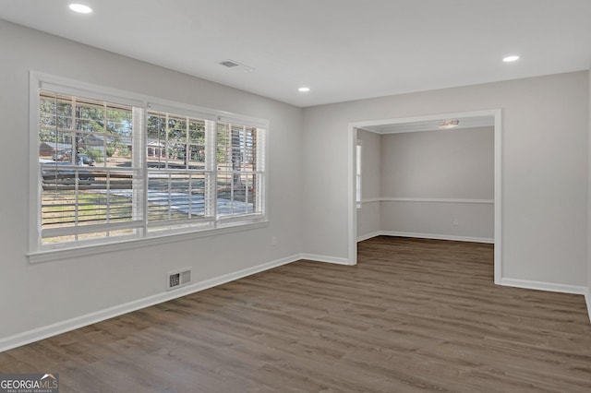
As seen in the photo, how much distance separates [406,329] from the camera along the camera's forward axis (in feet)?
11.4

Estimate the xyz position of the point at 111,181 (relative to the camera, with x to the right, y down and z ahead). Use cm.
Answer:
(-176, -15, 380)

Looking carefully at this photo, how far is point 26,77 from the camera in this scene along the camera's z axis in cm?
318

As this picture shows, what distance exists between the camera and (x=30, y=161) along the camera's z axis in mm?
3203

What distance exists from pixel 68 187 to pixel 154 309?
145cm

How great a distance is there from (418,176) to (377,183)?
0.97 metres

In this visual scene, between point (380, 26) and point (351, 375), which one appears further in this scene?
point (380, 26)

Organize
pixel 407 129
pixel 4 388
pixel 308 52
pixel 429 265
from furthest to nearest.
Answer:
1. pixel 407 129
2. pixel 429 265
3. pixel 308 52
4. pixel 4 388

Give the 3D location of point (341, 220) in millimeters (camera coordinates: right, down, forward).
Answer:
(712, 381, 6207)

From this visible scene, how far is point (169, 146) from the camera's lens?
4363mm

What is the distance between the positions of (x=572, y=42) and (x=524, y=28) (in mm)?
691

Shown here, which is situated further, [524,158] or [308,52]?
[524,158]

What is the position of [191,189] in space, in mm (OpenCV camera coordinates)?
(-1211, -81, 4645)

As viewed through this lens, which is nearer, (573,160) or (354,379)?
(354,379)

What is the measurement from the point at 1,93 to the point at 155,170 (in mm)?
1482

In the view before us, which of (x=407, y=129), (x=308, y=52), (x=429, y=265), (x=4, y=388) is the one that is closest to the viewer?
(x=4, y=388)

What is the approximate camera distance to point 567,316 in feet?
12.4

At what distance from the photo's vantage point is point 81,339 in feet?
10.6

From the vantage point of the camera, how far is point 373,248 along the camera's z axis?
7.75 m

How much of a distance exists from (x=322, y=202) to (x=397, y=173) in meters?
3.76

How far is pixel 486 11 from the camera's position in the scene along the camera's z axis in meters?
2.91

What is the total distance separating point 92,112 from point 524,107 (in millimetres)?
4746

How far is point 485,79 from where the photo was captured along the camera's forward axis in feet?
15.9
